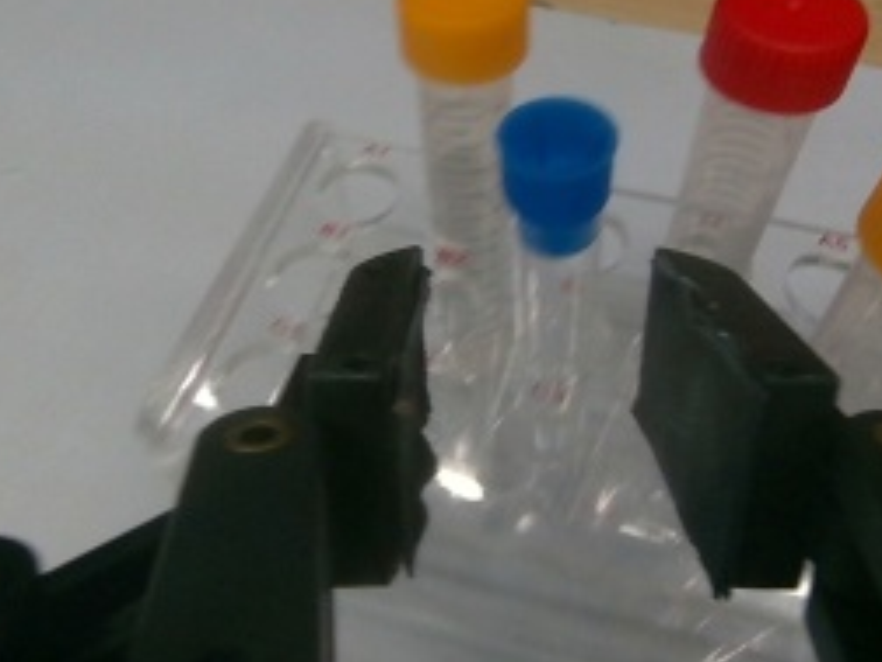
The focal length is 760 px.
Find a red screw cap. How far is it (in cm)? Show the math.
Pixel: (789, 19)
Edges: (712, 11), (851, 67)
Size in pixels = √((851 - 712)² + (67 - 11)²) = 150 px
Real size ≈ 2.0 cm
Distance from the camera = focal length × real size / size in pixels = 760 × 2.0 / 150 = 10.1 cm
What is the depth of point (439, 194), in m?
0.144
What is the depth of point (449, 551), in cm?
17.8
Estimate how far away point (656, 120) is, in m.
0.276
